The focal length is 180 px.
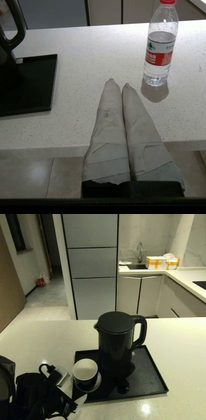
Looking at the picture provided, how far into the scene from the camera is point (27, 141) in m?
0.363

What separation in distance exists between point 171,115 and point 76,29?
0.539 metres

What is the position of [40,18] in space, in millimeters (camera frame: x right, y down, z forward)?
(-585, -792, 1718)

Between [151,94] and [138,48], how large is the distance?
0.225 m

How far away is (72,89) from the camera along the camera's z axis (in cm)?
47.0

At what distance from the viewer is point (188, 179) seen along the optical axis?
1013 millimetres

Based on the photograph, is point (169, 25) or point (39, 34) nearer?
point (169, 25)

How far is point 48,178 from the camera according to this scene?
1.092m

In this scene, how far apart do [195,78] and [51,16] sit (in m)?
1.611

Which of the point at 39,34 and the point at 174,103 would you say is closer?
the point at 174,103

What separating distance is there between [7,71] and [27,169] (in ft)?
2.890

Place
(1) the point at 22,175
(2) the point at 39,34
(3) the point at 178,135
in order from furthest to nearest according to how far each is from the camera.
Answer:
(1) the point at 22,175 → (2) the point at 39,34 → (3) the point at 178,135

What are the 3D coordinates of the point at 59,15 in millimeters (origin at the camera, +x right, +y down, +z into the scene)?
(-406, -807, 1705)

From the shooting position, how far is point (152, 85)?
460mm

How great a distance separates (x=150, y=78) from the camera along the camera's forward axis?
45.0cm

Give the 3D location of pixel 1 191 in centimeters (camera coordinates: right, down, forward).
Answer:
(-59.0, 51.3, 106.2)

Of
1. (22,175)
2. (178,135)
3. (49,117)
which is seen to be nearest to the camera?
(178,135)

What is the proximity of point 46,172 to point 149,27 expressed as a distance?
3.407 ft

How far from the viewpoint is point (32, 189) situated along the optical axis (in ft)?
3.461

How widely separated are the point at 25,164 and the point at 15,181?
116 millimetres

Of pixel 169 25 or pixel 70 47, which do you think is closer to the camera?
pixel 169 25

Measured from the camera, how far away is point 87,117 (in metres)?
0.399

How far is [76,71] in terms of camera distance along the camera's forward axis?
1.734 ft
